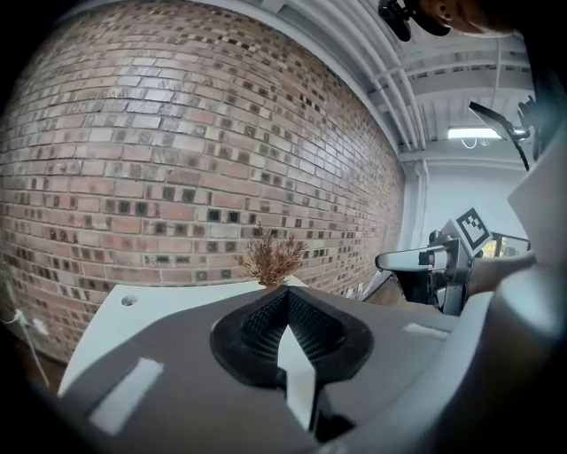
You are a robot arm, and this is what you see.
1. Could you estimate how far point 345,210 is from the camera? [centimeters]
About 94.0 cm.
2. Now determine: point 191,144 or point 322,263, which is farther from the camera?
Point 322,263.
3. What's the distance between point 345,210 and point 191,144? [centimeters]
About 98.1 cm.
